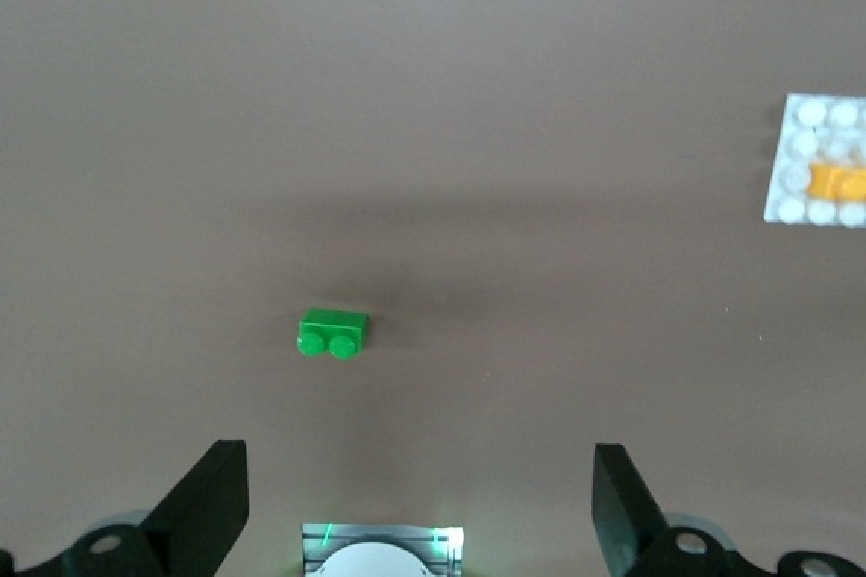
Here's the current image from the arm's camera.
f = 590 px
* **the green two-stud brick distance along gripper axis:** 42.6 centimetres
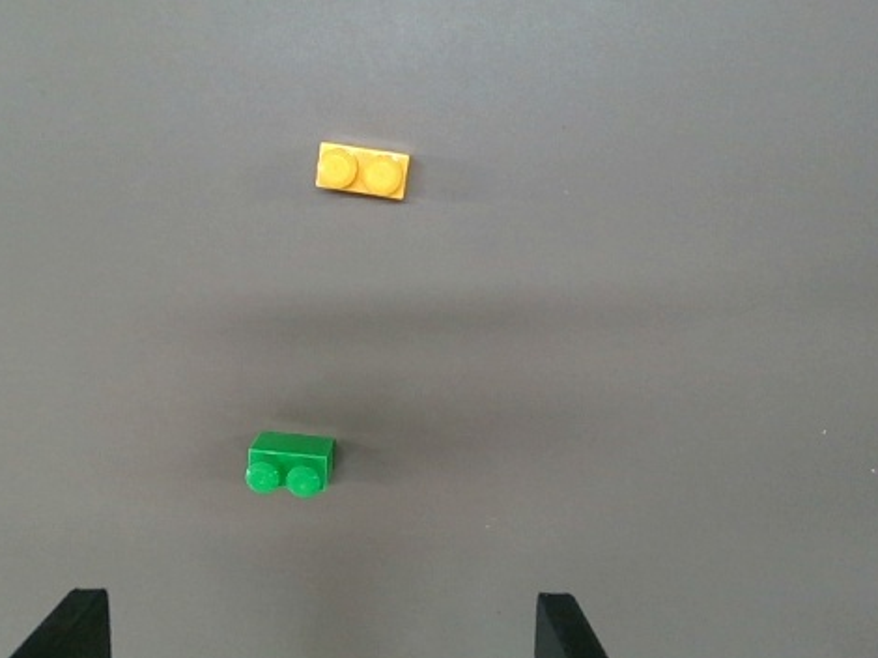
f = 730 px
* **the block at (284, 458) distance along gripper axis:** 39.5 centimetres
